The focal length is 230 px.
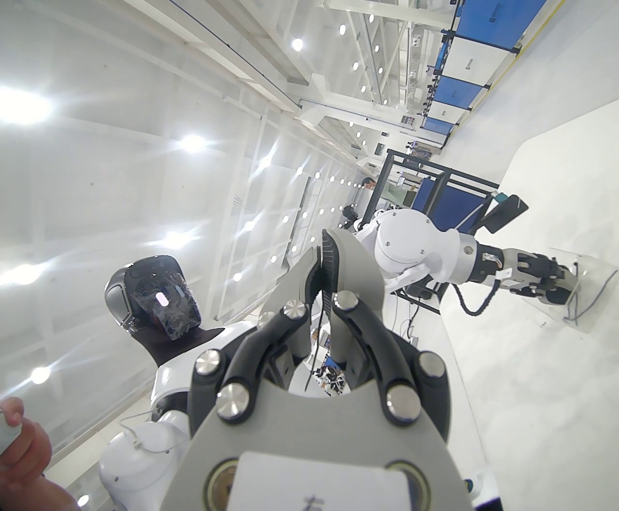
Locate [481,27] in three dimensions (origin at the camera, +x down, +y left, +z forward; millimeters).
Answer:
(-2818, -2125, 2789)

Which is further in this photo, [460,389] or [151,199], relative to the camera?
[151,199]

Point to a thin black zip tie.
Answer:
[320,319]

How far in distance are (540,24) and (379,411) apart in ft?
15.072

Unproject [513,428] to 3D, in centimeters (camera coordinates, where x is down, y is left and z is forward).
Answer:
(27.0, -28.8, 31.8)

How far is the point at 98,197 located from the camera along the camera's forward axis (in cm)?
274.8

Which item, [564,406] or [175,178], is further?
[175,178]

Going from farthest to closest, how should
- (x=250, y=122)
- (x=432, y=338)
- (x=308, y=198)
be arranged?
1. (x=308, y=198)
2. (x=250, y=122)
3. (x=432, y=338)

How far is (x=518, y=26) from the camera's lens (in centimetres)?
259.6

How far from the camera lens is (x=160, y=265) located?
0.598m

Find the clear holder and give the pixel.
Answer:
[587, 285]

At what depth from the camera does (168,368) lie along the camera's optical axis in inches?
20.04

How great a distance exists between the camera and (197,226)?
4.098 meters

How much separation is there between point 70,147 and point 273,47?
332.2cm

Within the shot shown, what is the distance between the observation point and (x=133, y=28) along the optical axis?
2.323 m

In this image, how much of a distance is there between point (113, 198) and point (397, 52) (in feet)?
21.011

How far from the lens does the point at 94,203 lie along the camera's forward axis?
273.8 centimetres

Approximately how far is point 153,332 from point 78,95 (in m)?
3.284

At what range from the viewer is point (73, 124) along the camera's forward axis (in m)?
2.270
